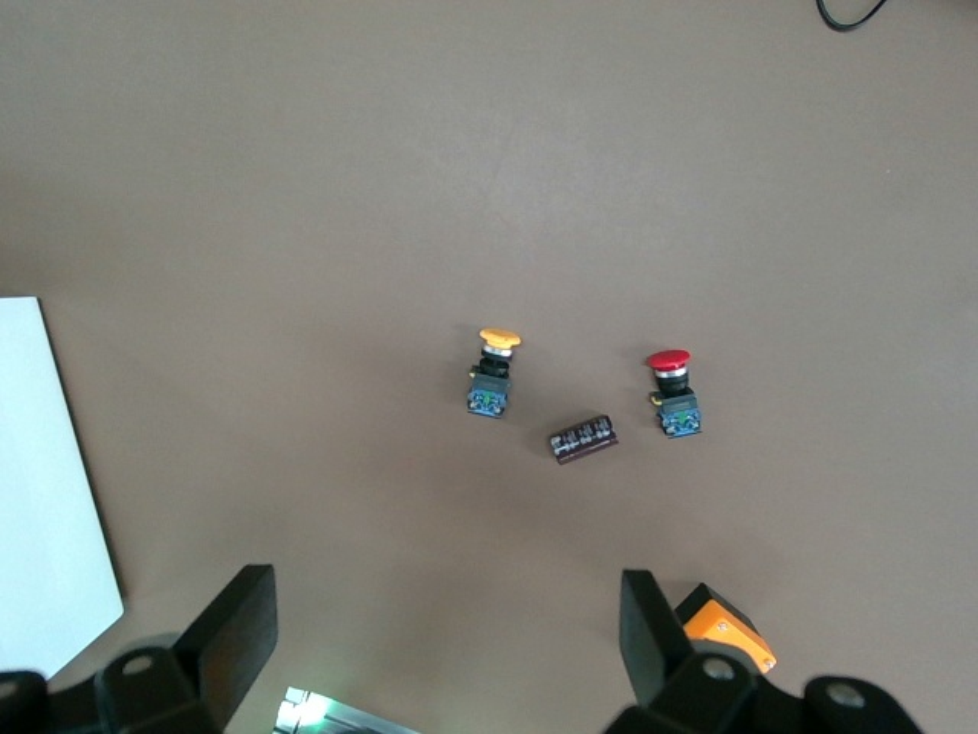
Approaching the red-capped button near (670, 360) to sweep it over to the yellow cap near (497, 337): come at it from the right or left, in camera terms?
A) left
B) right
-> B
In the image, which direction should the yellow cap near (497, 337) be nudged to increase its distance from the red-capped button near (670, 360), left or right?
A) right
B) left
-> B
